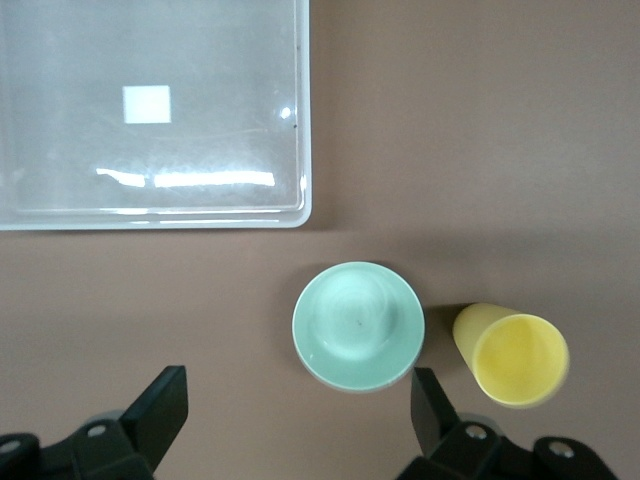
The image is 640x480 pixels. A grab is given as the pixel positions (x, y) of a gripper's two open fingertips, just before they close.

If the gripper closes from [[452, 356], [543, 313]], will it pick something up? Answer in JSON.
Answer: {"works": true}

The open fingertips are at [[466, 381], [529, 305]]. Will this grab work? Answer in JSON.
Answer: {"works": true}

